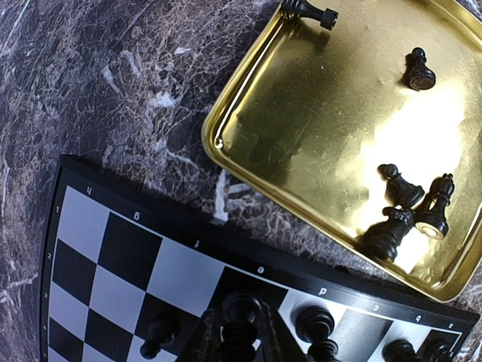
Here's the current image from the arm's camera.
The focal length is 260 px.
### Is the gold tray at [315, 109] inside 0.2m of the manipulator's finger tips?
(A) Yes
(B) No
A

### Is the black pawn at [404, 194] inside 0.07m of the manipulator's finger tips?
(A) Yes
(B) No
B

